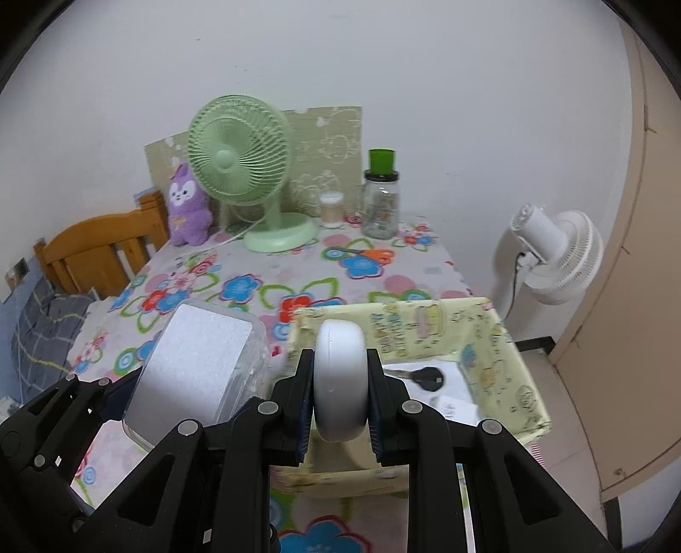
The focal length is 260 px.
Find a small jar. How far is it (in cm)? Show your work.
Pixel: (332, 212)
Edge pixels: (331, 191), (331, 228)
Size in pixels = 228 - 191 = 37 px
Actual size ≈ 8.8 cm
Distance from the camera = focal length * actual size / size in pixels = 260 * 8.8 / 37 = 61.8 cm
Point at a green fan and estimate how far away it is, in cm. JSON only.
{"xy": [239, 150], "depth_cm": 35.9}
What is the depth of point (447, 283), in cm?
42.2
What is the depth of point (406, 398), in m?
0.085
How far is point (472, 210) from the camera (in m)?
0.652
